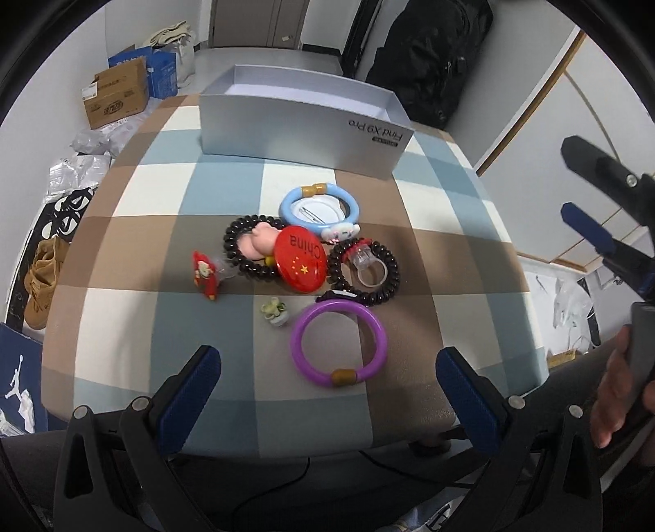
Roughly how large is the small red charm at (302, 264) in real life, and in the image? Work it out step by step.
Physical span: about 4.2 cm
Edge pixels: (290, 225), (311, 291)
Apparent span = sqrt((311 - 290)^2 + (291 - 225)^2) = 69 px
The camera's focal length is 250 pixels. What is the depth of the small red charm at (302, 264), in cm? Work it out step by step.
Depth = focal length * physical span / apparent span = 250 * 4.2 / 69 = 15.2 cm
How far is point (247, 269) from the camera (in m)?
0.14
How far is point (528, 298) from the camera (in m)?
0.21
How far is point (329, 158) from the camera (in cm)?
20.7
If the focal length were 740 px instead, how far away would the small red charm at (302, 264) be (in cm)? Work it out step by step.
Depth = focal length * physical span / apparent span = 740 * 4.2 / 69 = 45.0 cm
